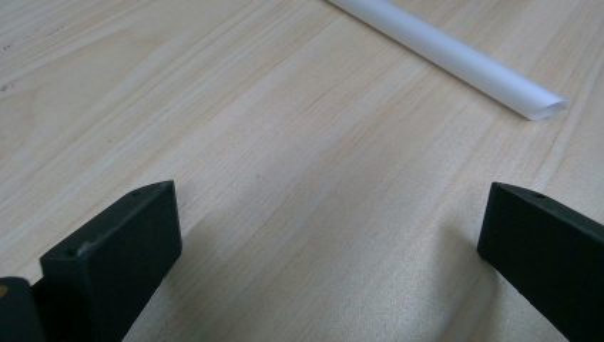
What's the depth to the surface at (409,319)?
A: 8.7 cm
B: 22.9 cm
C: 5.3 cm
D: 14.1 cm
A: 8.7 cm
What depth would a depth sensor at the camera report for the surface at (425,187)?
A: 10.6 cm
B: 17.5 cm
A: 10.6 cm
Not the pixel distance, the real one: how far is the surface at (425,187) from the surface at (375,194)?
1.8 cm
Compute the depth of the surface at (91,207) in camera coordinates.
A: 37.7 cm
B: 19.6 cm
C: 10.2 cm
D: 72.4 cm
C: 10.2 cm
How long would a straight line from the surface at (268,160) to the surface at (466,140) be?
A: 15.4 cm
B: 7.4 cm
B: 7.4 cm
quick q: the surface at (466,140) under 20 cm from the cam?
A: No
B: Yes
B: Yes
